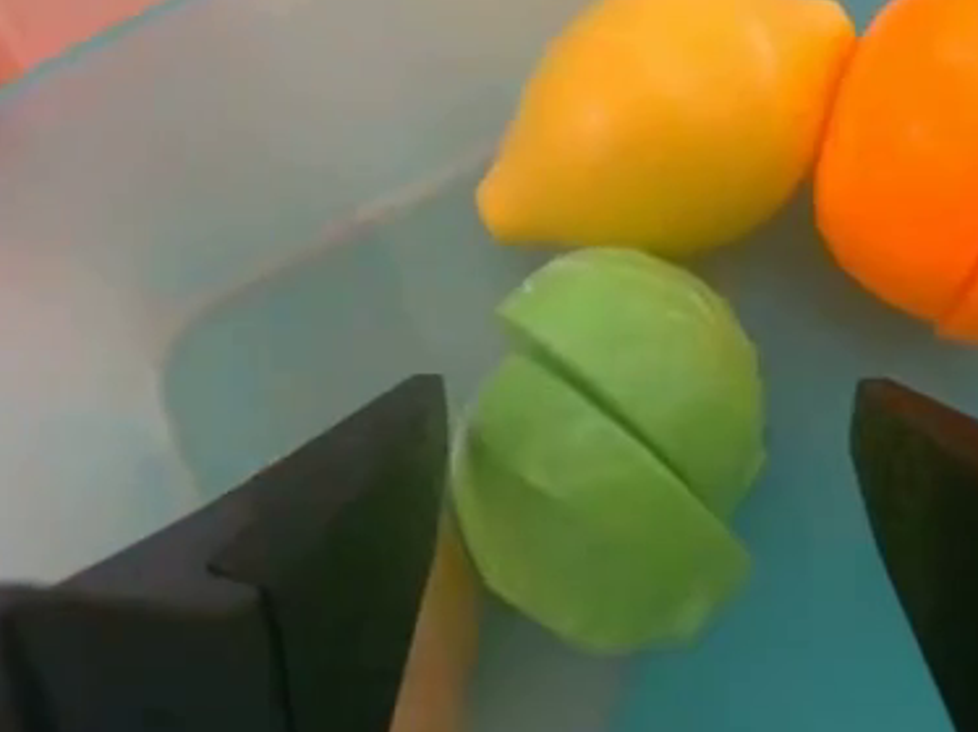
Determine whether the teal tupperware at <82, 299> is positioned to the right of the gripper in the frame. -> No.
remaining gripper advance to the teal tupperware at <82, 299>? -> 6.1 cm.
